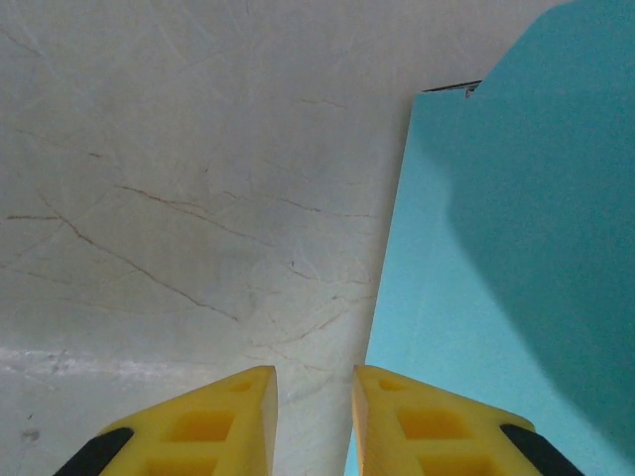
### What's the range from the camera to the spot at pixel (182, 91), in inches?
3.9 in

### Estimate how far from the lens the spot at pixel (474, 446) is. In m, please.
0.058 m

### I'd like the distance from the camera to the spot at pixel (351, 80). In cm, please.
12.6 cm

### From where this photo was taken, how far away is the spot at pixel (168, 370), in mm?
120 mm

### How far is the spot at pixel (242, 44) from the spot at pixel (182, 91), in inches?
0.8 in

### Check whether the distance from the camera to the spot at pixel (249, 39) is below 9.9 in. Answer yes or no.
yes

